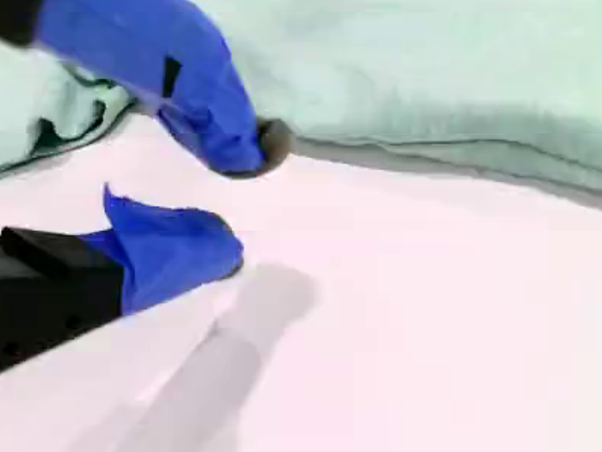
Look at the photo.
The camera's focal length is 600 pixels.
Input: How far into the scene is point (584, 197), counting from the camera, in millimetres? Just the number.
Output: 123
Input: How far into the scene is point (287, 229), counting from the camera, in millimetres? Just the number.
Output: 146
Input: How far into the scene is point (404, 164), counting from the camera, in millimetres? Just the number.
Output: 146
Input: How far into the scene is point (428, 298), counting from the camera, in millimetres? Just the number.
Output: 120
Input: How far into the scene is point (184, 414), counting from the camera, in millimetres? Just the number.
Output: 123
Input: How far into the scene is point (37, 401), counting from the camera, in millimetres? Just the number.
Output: 140
